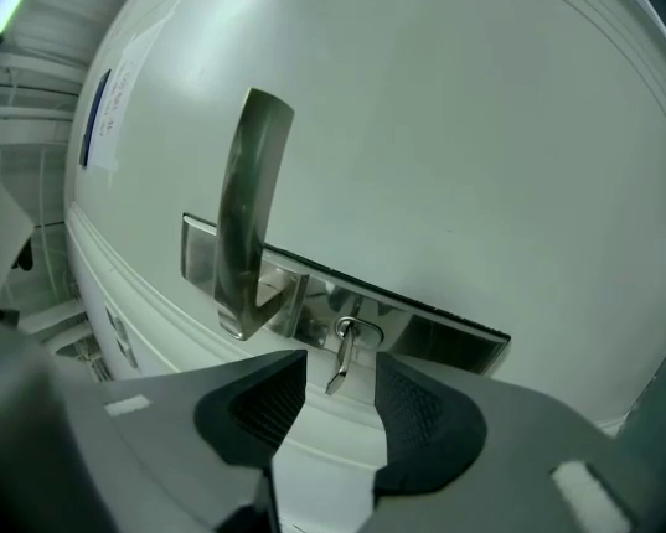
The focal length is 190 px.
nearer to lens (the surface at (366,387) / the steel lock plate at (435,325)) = steel lock plate at (435,325)
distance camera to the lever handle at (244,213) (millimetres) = 74
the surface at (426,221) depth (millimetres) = 108
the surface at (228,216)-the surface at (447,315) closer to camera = surface at (228,216)
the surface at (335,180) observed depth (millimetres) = 116
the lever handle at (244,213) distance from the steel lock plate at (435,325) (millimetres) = 130
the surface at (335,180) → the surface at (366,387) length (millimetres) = 174
